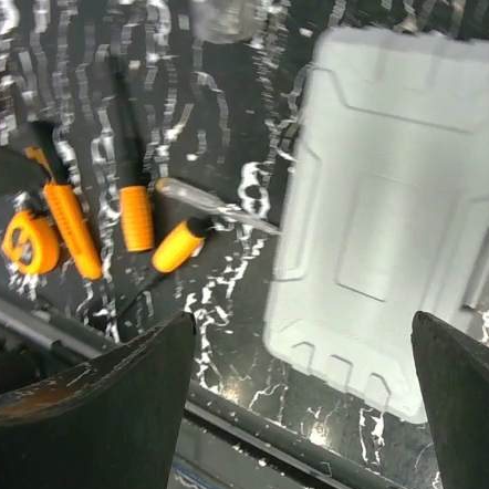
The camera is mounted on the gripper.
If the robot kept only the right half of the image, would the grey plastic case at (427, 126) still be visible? yes
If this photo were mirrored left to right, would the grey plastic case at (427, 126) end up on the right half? no
